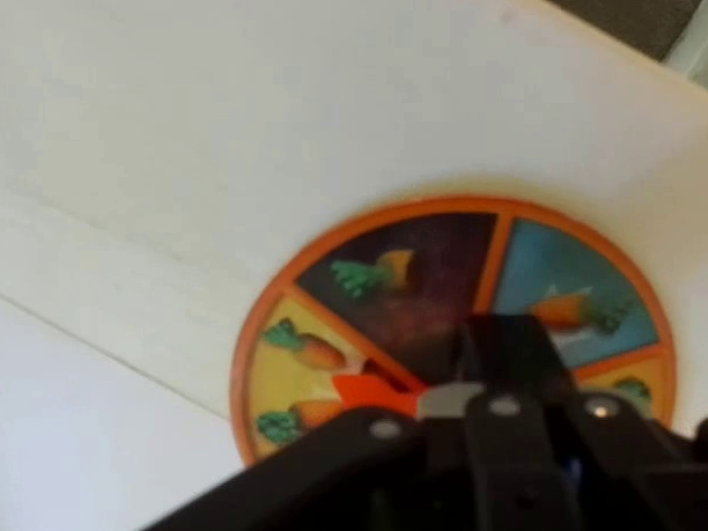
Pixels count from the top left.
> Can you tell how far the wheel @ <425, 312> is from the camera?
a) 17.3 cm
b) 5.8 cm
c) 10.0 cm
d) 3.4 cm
a)
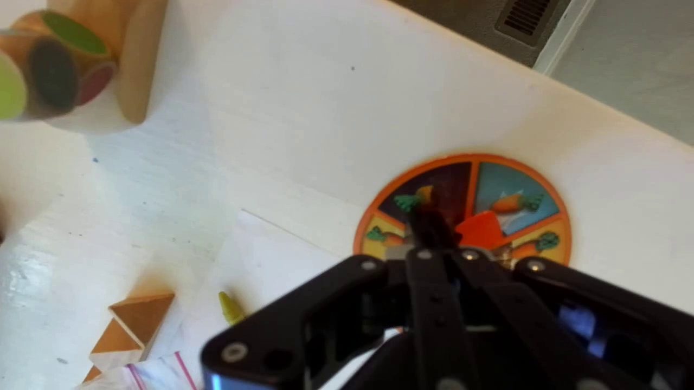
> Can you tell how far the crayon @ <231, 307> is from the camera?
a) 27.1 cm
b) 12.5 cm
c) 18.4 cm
c)
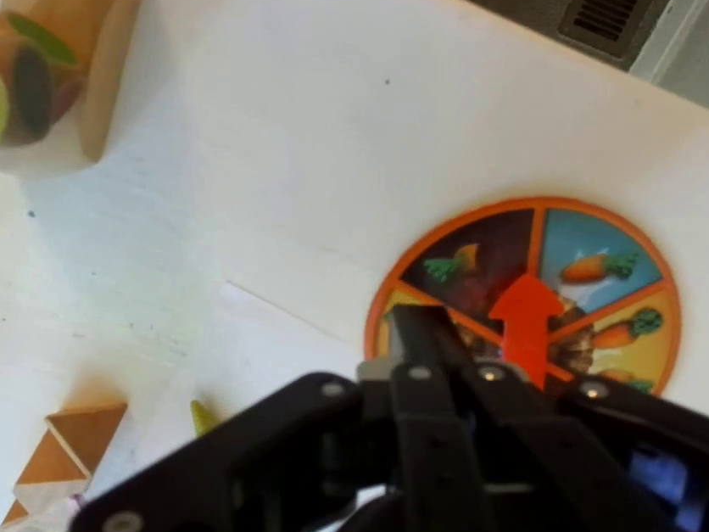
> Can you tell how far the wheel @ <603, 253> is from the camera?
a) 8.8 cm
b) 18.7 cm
b)
